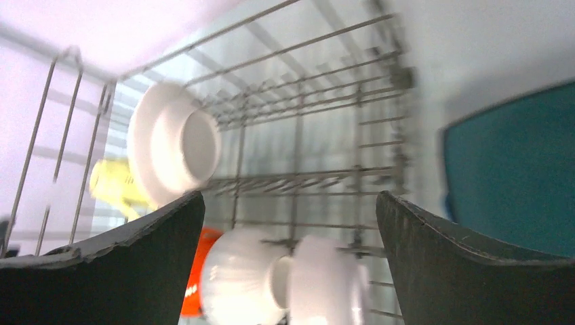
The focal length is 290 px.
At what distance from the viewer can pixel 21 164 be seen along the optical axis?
69.9 cm

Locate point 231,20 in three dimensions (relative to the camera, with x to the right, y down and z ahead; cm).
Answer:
(-12.6, -30.7, 62.5)

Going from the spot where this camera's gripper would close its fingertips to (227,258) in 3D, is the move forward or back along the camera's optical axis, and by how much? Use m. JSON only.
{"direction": "forward", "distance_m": 0.138}

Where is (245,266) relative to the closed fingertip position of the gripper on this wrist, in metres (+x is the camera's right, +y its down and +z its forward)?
(-0.042, 0.083, 0.134)

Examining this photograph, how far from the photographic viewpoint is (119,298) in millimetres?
78

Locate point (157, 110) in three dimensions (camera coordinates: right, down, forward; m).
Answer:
(-0.163, -0.064, 0.357)

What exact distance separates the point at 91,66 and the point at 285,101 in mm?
707

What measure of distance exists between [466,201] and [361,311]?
13.6 centimetres

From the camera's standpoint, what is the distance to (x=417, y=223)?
0.100 meters

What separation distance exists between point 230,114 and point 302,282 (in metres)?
0.384

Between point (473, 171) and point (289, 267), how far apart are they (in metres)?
0.200

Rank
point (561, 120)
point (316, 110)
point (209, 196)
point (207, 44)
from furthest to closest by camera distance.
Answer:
point (207, 44), point (209, 196), point (316, 110), point (561, 120)

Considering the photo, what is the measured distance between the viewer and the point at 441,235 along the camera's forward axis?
0.287ft

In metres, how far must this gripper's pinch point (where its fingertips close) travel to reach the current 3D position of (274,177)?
0.306

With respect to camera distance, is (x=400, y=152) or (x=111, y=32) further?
(x=111, y=32)

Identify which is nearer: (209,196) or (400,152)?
(400,152)

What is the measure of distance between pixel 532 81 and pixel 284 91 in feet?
1.069

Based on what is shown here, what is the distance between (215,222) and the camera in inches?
19.98

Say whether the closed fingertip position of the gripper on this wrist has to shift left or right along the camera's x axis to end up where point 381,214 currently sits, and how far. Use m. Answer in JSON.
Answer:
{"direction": "right", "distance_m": 0.045}

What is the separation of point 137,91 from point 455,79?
760 millimetres

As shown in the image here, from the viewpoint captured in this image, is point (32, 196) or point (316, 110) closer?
point (316, 110)

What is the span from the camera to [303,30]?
0.499 meters

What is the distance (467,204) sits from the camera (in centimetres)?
26.3

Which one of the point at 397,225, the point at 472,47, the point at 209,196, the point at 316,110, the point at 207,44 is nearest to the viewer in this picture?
the point at 397,225

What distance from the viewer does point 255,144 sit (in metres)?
0.497

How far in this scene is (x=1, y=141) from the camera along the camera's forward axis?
676mm

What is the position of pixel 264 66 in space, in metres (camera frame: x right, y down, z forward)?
(-0.047, -0.177, 0.531)
